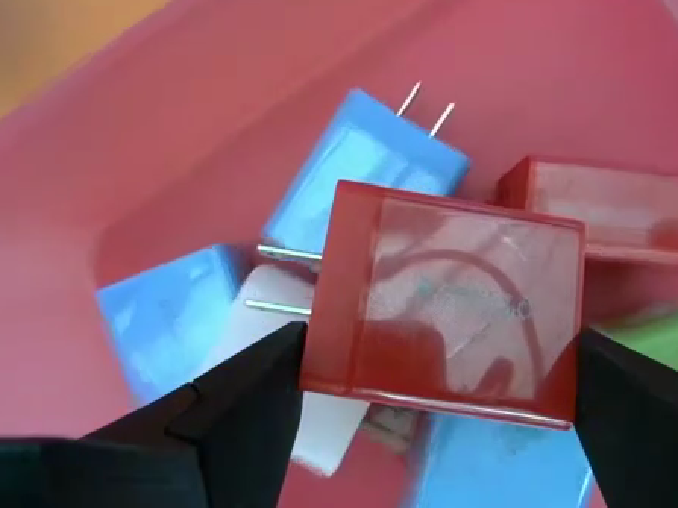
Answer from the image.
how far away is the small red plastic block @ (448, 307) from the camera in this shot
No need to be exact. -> 0.10 meters
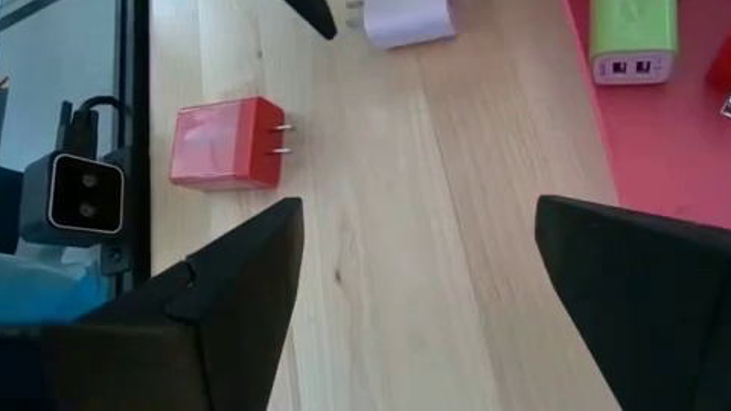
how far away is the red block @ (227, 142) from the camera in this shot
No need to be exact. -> 0.26 meters
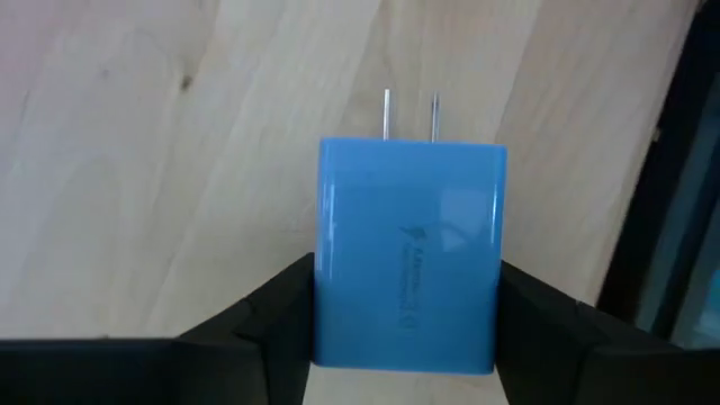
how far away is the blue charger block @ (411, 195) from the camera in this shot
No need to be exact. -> 0.09 meters
